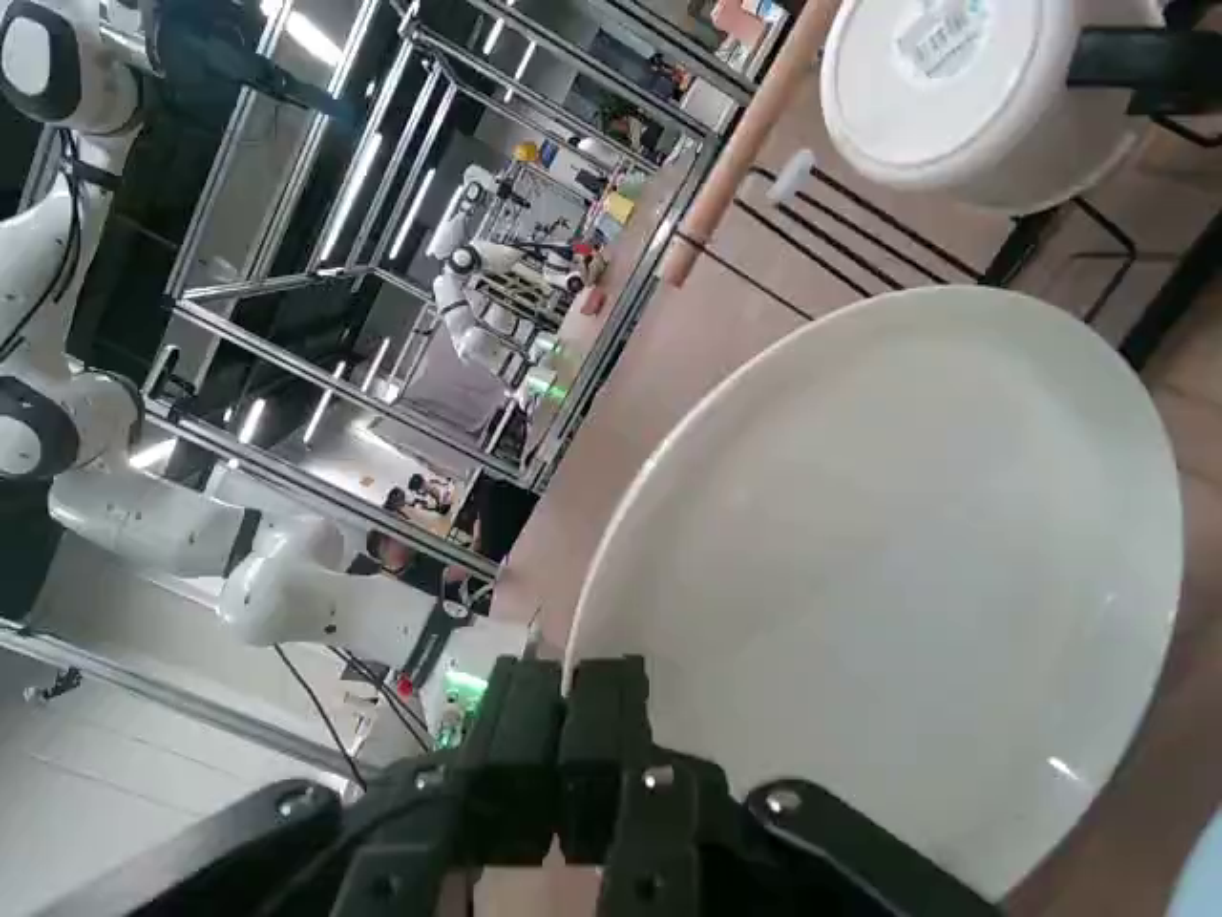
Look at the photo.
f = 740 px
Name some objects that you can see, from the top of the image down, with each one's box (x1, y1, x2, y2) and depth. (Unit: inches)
1. wooden rolling pin: [661, 0, 842, 287], 11.9 in
2. white pot: [821, 0, 1163, 214], 9.2 in

